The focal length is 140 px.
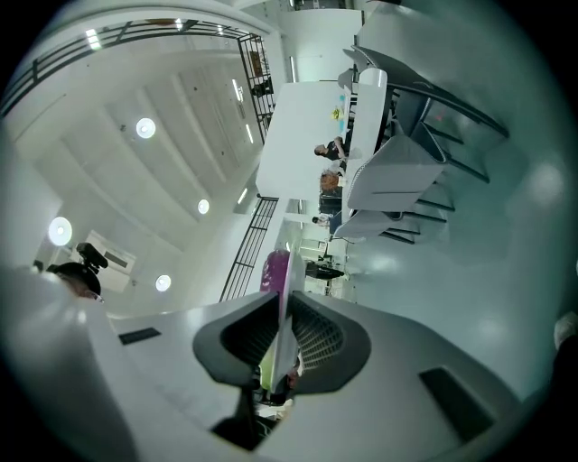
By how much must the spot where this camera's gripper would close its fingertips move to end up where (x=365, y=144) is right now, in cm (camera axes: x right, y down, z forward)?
(46.8, -53.6, 56.0)

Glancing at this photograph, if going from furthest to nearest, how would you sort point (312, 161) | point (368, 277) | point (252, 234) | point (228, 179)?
point (228, 179) → point (252, 234) → point (312, 161) → point (368, 277)

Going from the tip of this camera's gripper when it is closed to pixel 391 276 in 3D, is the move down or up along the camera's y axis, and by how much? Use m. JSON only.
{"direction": "down", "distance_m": 0.552}

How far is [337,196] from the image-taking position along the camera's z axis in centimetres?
421.9

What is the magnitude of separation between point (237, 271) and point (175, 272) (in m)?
2.87

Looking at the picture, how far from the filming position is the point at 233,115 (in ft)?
18.75

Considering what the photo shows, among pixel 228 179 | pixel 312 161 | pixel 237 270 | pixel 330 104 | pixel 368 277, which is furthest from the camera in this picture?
pixel 228 179

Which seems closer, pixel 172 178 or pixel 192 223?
pixel 172 178

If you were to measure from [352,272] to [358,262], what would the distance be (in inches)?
15.83

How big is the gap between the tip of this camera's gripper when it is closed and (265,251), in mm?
4826

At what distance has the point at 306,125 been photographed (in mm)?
3099

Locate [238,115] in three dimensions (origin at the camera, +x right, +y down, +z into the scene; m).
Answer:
(-2.635, -6.116, 6.065)

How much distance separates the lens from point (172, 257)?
446.7 cm

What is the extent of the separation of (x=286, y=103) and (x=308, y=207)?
5.45 metres

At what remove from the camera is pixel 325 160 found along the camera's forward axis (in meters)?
3.84

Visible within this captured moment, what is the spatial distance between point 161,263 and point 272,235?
4420mm

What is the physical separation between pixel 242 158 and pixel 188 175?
3738 mm

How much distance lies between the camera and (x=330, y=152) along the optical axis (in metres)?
2.43

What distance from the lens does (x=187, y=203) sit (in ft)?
16.69

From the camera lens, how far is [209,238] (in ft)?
17.68

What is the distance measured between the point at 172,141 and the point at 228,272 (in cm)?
537.2

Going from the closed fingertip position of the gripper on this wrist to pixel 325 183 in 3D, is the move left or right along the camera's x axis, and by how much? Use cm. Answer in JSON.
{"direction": "right", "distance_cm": 38.7}

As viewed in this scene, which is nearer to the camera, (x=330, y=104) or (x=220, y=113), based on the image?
(x=330, y=104)

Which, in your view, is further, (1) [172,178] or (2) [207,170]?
(2) [207,170]

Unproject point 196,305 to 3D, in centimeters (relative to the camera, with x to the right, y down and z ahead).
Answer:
(-326.9, 285.3, 400.7)

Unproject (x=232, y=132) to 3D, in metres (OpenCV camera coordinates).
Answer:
(-2.906, -5.085, 6.183)

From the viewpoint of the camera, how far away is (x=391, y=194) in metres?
0.54
